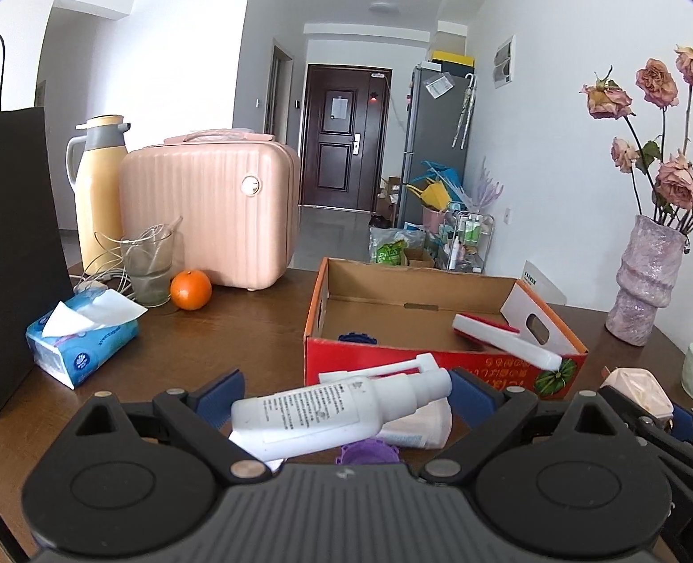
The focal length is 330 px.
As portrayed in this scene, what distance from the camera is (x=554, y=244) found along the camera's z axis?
118.8 cm

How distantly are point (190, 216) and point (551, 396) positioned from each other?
1.840ft

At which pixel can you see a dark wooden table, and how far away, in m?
[242,332], 0.423 m

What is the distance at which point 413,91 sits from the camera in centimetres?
257.1

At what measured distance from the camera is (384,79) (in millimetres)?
3942

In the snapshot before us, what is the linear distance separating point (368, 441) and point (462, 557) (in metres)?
0.236

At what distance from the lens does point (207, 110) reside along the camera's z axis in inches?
91.30

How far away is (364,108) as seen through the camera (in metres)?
4.152

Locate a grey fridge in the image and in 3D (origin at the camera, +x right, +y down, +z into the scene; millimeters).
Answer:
[433, 140], at (773, -1255, 2712)

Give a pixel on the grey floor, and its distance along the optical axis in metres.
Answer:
(331, 234), 3.592 metres

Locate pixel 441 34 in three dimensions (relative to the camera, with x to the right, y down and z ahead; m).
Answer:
(1.019, -2.680, 2.766)

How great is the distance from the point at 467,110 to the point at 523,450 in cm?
309.9

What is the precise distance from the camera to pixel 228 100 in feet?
7.487

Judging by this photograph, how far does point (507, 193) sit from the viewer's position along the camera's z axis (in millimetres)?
1748

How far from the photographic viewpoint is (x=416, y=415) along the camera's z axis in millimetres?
267

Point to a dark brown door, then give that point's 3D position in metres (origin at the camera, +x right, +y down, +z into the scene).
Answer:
(346, 140), at (0.006, -1.957, 4.351)

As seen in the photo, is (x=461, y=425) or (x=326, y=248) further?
(x=326, y=248)

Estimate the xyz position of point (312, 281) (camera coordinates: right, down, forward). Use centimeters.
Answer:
(-6.0, -0.1, 59.0)

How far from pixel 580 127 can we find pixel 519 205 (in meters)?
0.648

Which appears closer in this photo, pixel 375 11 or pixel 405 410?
pixel 405 410

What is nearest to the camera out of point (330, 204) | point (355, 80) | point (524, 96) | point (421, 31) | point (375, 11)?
point (524, 96)
